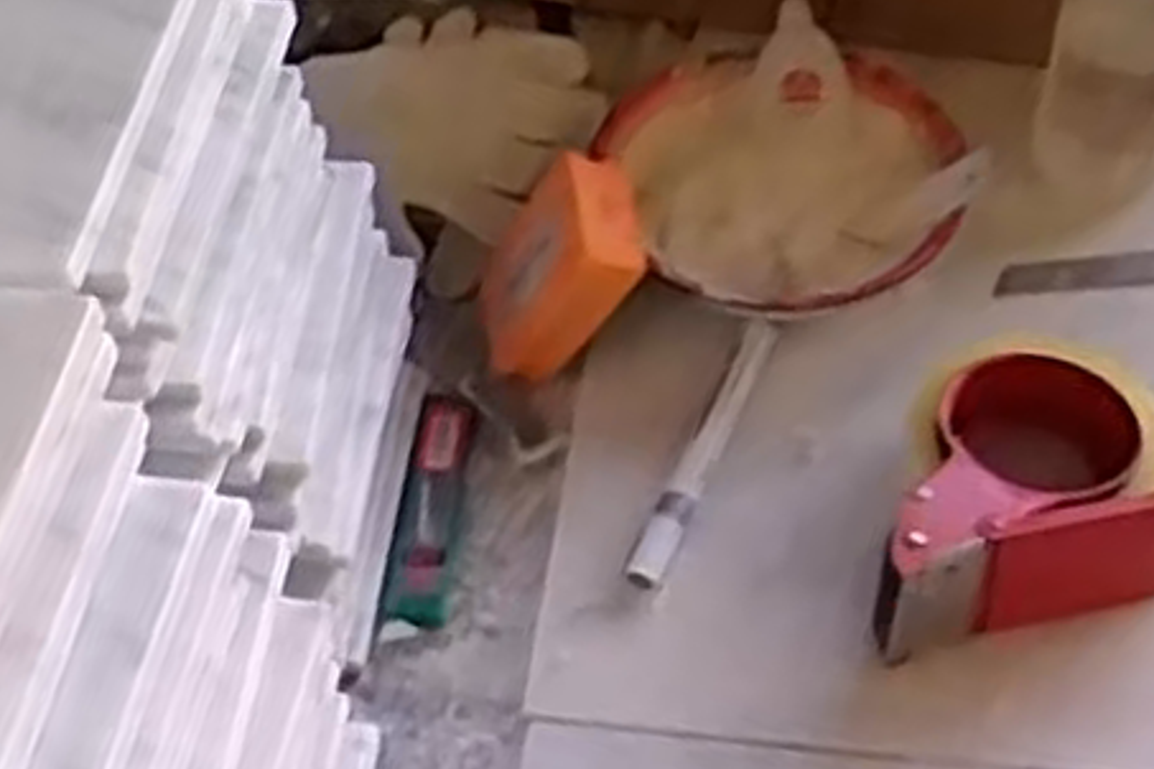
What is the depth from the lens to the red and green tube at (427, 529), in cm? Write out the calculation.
Edges: (453, 395), (408, 633)
True size across the line of sight ≈ 10.2 cm
Size in pixels = √((453 − 408)² + (633 − 395)²) = 242 px
Focal length ≈ 1790 px
Depth = focal length × true size / size in pixels = 1790 × 10.2 / 242 = 75.4 cm
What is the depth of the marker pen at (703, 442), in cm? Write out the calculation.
Edges: (764, 318), (636, 590)
True size across the line of sight ≈ 12.6 cm
Size in pixels = √((764 − 636)² + (590 − 318)²) = 301 px
Depth = focal length × true size / size in pixels = 1790 × 12.6 / 301 = 74.9 cm
